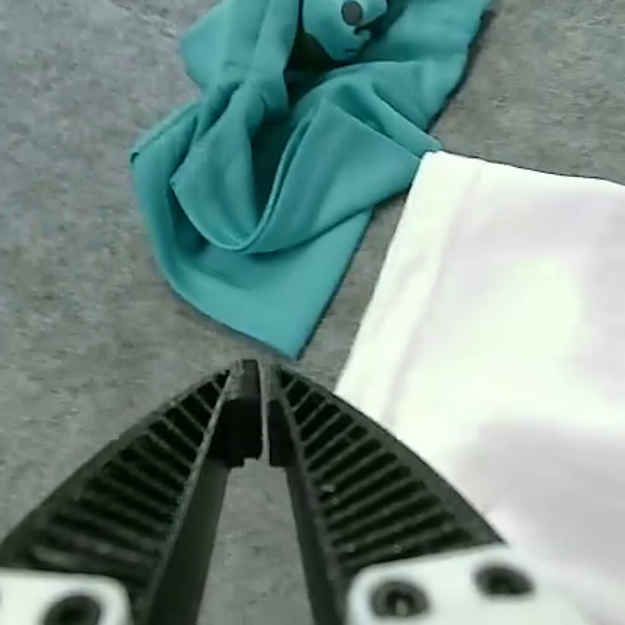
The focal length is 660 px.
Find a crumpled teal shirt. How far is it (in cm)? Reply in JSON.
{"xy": [305, 145], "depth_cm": 24.5}
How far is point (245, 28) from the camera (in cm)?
24.5
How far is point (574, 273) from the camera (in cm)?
22.6
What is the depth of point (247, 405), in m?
0.119
